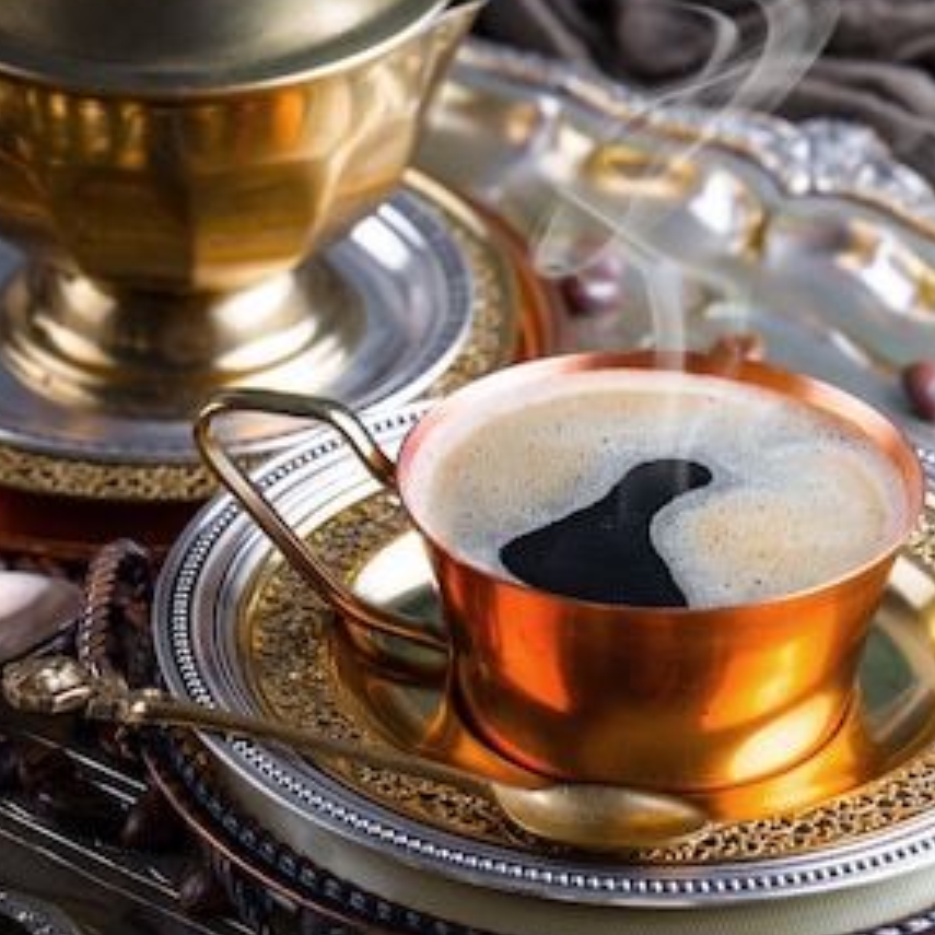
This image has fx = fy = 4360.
<question>Looking at this photo, what's the depth of the silver spoon located at [516, 802]? No need to be exact. Reply in plain English.</question>
<answer>0.67 meters.</answer>
<question>Guess how far the ornate gold saucer located at [775, 861] is from the lens. No need to be exact. Reply in plain English.</question>
<answer>0.66 meters from the camera.</answer>
<question>What's the z-distance of the decorative silver plate rim located at [634, 884] from the camera? No need to be exact. Reply in plain English.</question>
<answer>Maybe 0.66 meters.</answer>
